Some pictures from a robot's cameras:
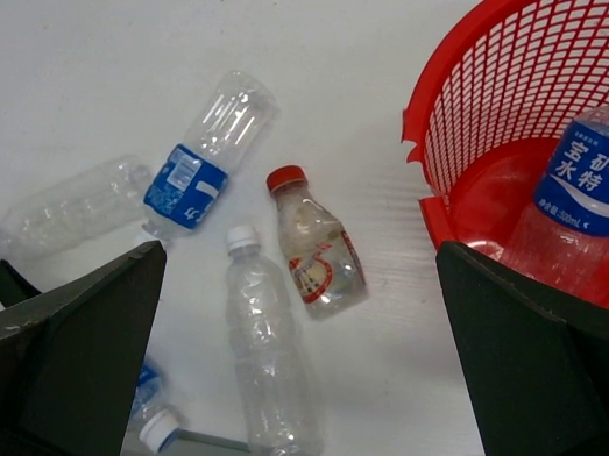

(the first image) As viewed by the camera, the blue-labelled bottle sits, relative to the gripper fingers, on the left.
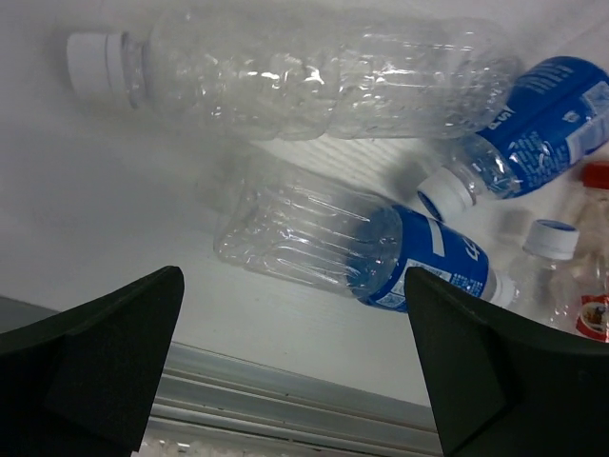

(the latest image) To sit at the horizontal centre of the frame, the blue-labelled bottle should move left.
